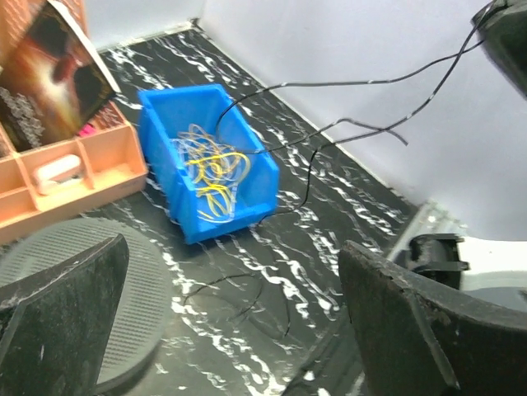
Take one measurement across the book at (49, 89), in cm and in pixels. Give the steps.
Real size ≈ 14.7 cm
Edge pixels: (17, 43), (78, 131)
Size in pixels = √((78 − 17)² + (131 − 43)²) = 107 px
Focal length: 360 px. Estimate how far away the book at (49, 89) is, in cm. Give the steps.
Depth = focal length × real size ÷ size in pixels = 360 × 14.7 ÷ 107 = 49.5 cm
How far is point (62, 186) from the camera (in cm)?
50.9
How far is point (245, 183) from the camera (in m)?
0.62
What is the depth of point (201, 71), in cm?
82.9
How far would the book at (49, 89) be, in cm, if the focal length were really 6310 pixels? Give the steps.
Depth = focal length × real size ÷ size in pixels = 6310 × 14.7 ÷ 107 = 866.9 cm
